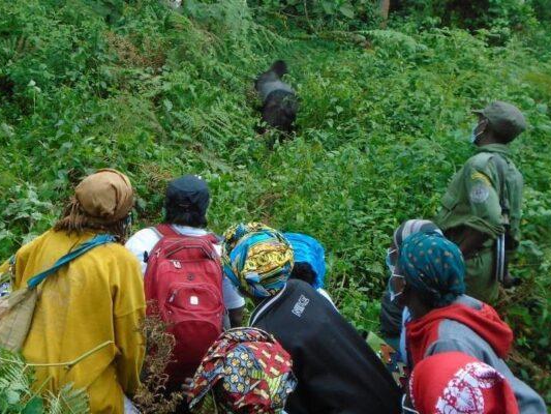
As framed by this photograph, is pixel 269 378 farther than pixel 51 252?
No

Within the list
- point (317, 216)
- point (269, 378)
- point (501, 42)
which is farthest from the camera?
point (501, 42)

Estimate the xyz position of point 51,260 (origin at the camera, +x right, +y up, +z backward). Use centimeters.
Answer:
(-101, -24, -320)

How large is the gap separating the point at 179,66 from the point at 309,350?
6.87 meters

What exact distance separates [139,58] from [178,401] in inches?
258

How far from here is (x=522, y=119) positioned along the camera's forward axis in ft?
17.1

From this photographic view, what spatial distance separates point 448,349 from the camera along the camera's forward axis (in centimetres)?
289

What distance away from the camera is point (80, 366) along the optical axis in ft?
10.1

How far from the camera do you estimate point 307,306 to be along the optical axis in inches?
122

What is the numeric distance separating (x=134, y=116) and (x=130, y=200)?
430 centimetres

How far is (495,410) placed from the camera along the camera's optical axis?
96.2 inches

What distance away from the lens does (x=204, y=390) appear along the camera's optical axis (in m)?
2.64

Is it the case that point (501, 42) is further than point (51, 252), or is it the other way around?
point (501, 42)

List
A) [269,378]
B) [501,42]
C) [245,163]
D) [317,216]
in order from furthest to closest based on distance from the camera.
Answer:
[501,42], [245,163], [317,216], [269,378]

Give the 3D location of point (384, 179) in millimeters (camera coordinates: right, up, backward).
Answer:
(1078, 272, -7102)

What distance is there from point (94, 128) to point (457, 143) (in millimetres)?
3579

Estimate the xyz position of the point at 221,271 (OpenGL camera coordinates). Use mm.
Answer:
(-294, -354, -3903)

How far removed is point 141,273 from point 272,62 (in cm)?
907

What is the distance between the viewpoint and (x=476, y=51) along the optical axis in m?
10.3

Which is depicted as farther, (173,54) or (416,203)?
(173,54)

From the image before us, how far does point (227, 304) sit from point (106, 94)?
4.88 meters

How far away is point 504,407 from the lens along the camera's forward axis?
2.45 metres

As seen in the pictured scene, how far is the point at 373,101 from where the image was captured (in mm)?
9437
